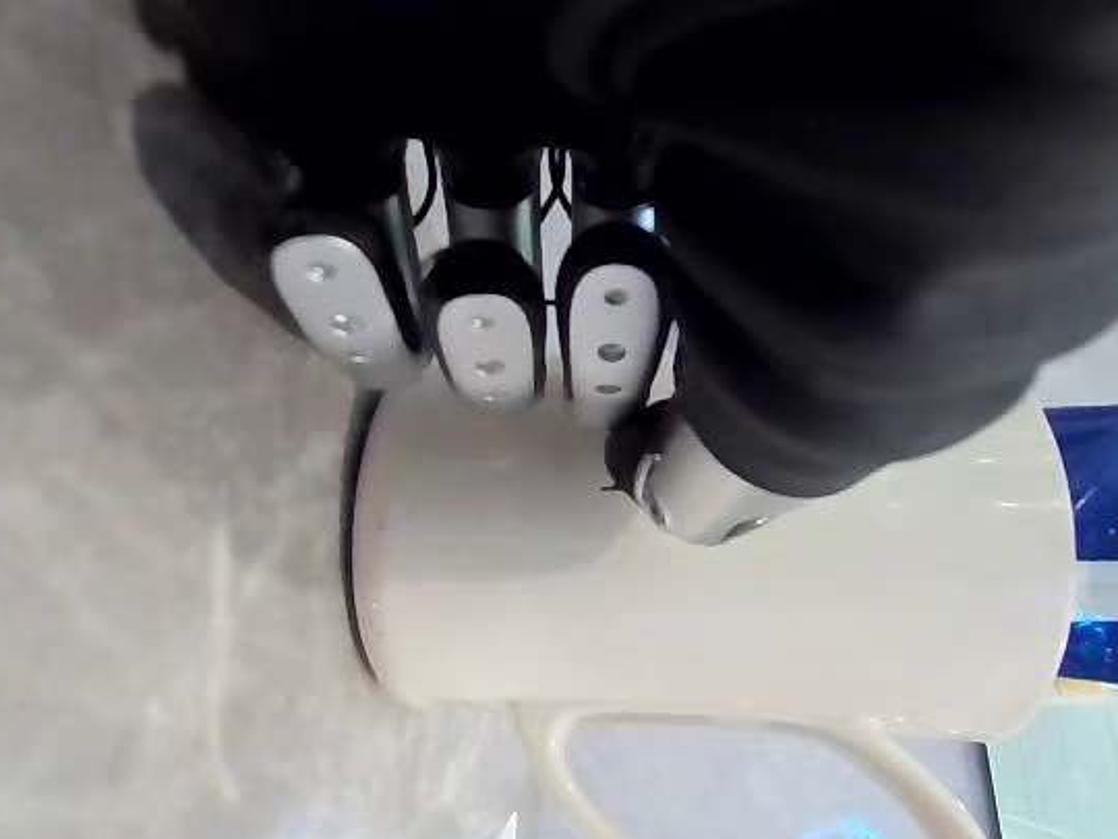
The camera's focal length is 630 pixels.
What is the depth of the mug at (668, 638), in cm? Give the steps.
Physical size: about 14.6 cm
Endpoints: (356, 620), (1059, 662)
Size in pixels = sqrt((1059 - 356)^2 + (662 - 620)^2) = 704 px
Distance from the camera = focal length * physical size / size in pixels = 630 * 14.6 / 704 = 13.1 cm
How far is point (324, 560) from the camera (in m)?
0.125
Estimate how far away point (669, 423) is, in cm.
9.3
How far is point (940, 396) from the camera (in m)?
0.063
